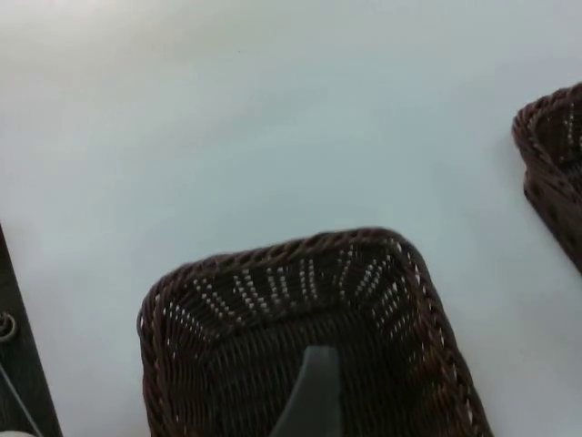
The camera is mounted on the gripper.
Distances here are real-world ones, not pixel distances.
The Euclidean distance from pixel 45,288 to pixel 248,69 measures 27 cm.
The Euclidean distance from pixel 47,406 to pixel 278,347 measures 17 cm.
The Euclidean distance from pixel 135,235 to pixel 268,64 measures 22 cm.
Of the pair pixel 47,406 and pixel 268,64, the one farther out is pixel 268,64.
The scene depth at pixel 45,288 is 43 cm.
The range from the camera to pixel 278,347 is 40 cm.
The estimated depth of pixel 248,69 from the camera is 54 cm.
Pixel 135,235 is at a depth of 45 cm.
